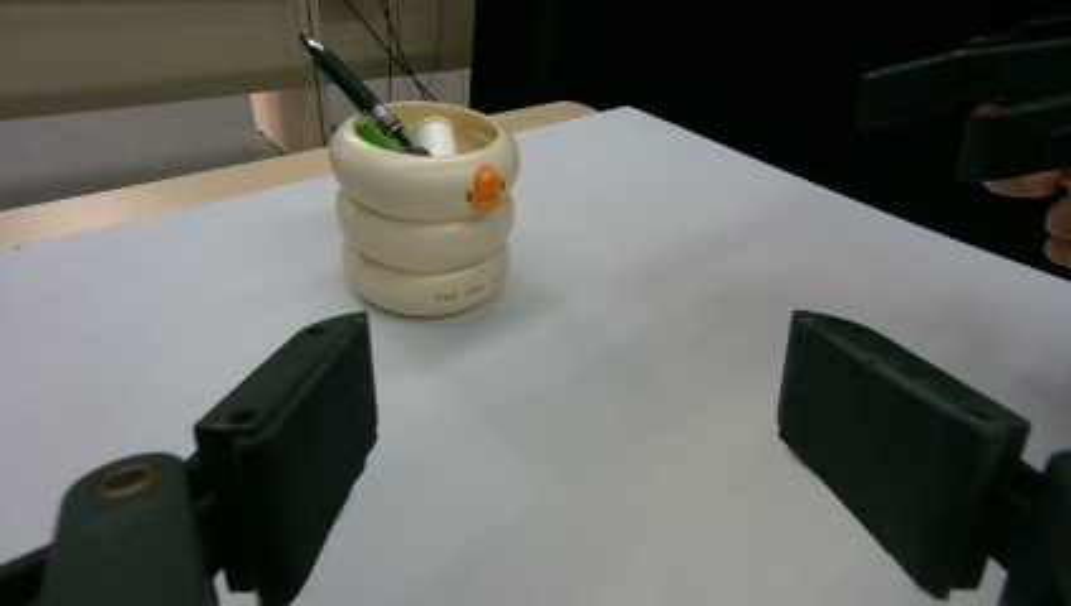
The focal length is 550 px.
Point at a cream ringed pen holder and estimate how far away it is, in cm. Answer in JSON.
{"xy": [423, 205], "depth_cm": 27.1}
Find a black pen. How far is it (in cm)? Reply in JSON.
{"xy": [329, 64], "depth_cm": 29.6}
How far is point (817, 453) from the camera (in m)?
0.093
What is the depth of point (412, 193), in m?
0.267
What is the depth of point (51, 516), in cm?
20.6
